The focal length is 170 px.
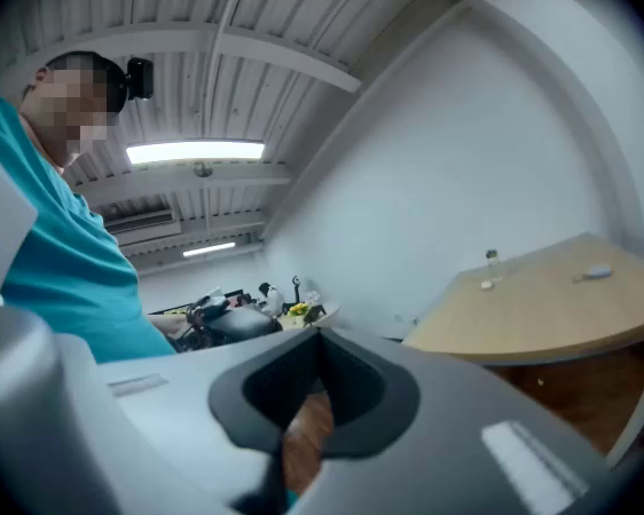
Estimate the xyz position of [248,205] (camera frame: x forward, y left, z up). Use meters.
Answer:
(3.232, 1.492, 1.046)

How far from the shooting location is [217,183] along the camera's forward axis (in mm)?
1827

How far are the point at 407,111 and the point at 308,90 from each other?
0.969 metres

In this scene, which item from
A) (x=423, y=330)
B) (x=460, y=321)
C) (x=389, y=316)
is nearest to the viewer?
(x=460, y=321)

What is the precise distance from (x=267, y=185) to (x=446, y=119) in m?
2.722

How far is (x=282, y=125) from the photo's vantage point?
5.377 ft

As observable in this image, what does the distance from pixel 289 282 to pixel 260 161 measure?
2.428 meters

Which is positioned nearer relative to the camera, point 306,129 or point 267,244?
point 306,129

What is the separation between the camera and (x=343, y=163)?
5.548ft

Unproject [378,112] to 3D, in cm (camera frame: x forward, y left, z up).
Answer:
(119.3, -50.6, 125.7)

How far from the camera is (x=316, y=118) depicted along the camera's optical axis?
1.640m

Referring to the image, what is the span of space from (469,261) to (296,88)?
2088 mm

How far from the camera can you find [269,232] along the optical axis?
3919 mm

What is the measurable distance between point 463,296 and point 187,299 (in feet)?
17.451

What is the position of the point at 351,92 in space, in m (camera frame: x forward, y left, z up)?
(1.169, -0.275, 1.484)

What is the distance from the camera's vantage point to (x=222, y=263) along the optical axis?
447.8 cm

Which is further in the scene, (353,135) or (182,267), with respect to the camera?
(182,267)

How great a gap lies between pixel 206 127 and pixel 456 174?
2.217 meters

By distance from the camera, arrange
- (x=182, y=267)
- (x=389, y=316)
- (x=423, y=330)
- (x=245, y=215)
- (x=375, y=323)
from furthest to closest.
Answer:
(x=182, y=267)
(x=245, y=215)
(x=375, y=323)
(x=389, y=316)
(x=423, y=330)

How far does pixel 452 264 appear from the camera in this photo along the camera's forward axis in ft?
3.690

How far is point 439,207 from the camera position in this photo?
3.597 ft

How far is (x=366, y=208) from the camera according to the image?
1639 mm

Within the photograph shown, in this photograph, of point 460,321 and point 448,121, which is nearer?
point 460,321
